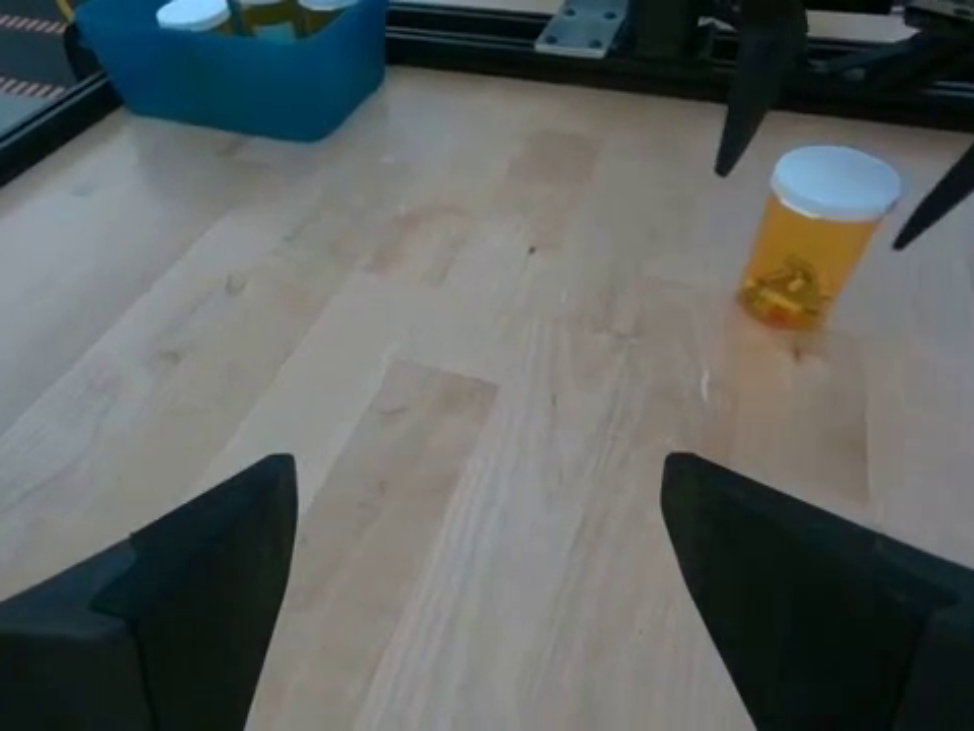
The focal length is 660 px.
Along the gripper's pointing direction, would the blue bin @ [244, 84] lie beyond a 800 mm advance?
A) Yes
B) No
B)
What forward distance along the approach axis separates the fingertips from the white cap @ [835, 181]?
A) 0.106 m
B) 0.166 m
B)
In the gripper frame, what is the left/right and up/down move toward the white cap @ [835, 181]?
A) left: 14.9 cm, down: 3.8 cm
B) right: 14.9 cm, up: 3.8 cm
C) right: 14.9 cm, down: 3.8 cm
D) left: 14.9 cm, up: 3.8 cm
B)
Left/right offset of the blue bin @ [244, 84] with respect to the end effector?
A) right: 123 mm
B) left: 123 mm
B)
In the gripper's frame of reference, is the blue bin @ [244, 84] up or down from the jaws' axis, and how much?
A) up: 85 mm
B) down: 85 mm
A)
